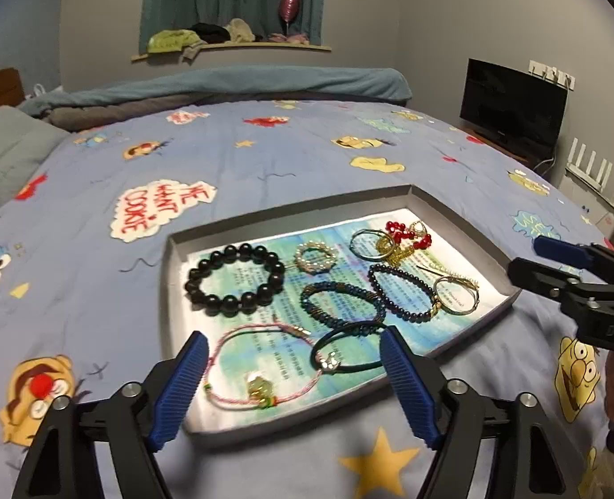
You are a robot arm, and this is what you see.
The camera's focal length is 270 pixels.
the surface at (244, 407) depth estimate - 5.7 inches
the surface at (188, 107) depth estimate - 34.5 inches
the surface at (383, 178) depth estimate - 16.6 inches
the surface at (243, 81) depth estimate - 37.7 inches
